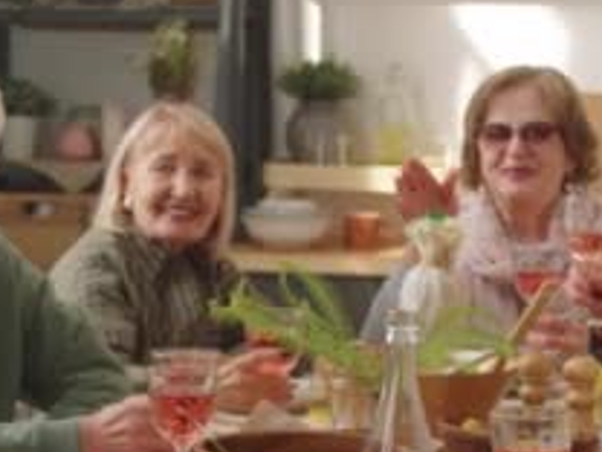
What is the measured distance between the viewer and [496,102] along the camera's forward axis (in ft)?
13.7

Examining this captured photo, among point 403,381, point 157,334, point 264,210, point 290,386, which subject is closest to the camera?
point 403,381

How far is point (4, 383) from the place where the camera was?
11.2 ft

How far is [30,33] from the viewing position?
6.30m

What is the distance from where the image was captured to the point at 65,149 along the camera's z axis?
6026mm

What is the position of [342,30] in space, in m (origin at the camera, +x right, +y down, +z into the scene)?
(0.11, -0.51, 6.23)

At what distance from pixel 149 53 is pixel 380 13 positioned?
614 millimetres

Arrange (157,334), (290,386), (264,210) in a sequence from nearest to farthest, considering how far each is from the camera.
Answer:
(290,386)
(157,334)
(264,210)

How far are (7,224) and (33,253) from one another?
0.10 meters

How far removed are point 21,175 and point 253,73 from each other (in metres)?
0.72

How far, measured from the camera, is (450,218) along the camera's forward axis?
423 cm

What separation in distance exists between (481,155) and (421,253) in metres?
0.38

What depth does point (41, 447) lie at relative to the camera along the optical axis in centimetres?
289

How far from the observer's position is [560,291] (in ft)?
10.7

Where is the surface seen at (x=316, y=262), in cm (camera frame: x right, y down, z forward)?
(4, 9, 576)

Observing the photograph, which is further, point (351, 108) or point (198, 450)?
point (351, 108)

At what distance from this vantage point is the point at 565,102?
4133 millimetres

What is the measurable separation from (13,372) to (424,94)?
2922 mm

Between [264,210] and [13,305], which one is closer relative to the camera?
[13,305]

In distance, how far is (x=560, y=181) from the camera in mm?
4160

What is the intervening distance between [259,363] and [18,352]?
50 cm

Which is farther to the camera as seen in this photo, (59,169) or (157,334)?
(59,169)

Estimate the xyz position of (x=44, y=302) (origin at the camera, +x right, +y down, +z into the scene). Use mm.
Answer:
(-376, 112, 3475)
